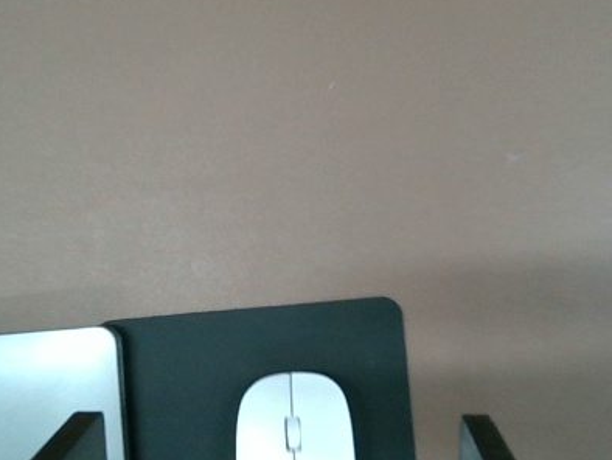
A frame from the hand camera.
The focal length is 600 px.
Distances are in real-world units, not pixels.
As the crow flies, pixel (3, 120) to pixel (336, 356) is 222mm.
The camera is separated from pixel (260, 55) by 326mm.
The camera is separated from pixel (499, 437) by 136mm.
